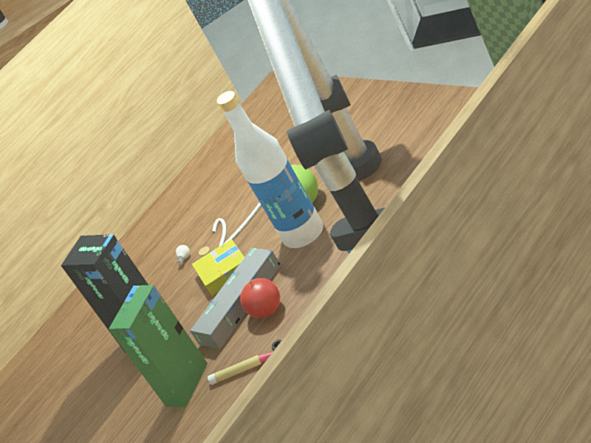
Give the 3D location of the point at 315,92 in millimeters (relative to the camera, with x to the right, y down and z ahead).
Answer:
(26, -173, 1739)

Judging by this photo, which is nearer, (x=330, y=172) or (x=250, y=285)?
(x=330, y=172)

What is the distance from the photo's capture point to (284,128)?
2.486 meters

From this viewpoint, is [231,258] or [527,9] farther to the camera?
[527,9]

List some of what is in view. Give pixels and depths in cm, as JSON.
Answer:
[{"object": "bottle", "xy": [272, 178], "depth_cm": 209.9}]

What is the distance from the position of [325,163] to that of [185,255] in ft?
2.114

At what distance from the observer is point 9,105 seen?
2419mm

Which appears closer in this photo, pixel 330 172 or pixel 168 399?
pixel 330 172

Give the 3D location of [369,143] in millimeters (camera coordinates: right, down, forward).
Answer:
(130, -136, 2264)

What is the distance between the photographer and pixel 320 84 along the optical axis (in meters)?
2.138

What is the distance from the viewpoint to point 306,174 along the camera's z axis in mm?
2228

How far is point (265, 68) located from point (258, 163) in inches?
88.71

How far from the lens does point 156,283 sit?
2286 millimetres

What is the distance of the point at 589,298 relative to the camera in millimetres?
2003

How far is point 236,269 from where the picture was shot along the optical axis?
2154 mm

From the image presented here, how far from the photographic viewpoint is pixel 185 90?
2725mm

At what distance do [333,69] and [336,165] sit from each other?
2430mm

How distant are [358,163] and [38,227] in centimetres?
67.2
